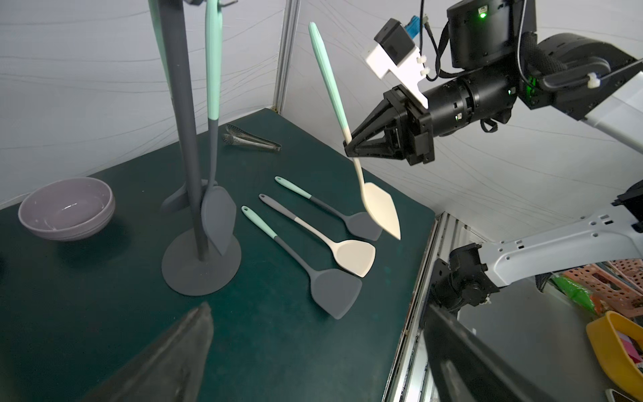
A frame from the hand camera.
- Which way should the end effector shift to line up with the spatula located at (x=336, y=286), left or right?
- right
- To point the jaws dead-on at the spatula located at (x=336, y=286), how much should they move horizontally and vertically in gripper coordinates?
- 3.7 cm to the right, 27.0 cm down
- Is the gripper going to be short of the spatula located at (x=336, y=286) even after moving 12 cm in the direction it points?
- yep
